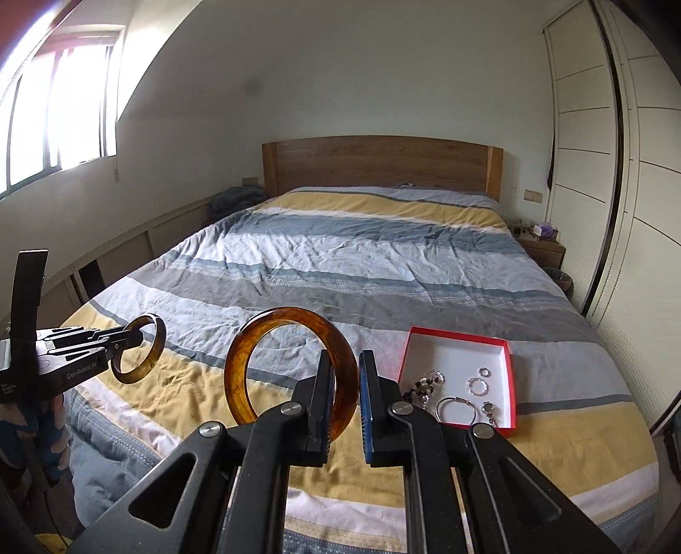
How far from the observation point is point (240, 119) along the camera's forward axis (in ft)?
5.837

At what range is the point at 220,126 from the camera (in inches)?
70.03

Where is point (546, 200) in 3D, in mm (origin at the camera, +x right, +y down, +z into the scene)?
(1609, -724, 1570)

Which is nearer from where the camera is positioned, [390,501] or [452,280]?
[390,501]

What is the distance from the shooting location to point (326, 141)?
1.749m

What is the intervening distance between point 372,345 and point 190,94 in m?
2.217

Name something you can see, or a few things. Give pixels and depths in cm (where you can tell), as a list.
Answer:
- amber bangle (273, 341)
- box (507, 384): 39.2 cm

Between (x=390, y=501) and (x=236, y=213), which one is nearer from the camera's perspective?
(x=390, y=501)

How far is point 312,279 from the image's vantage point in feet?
2.597

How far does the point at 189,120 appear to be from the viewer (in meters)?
1.436

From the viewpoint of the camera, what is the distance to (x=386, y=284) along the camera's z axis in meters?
0.758

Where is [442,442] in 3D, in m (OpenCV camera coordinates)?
(0.027, 0.043, 0.062)

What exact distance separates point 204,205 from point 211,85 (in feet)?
3.616

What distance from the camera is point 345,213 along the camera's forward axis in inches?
56.91

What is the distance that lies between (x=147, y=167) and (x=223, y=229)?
83.2 centimetres

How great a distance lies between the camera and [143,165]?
1191 mm

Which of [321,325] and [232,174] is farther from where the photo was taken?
[232,174]

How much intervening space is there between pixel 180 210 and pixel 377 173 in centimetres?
151.7
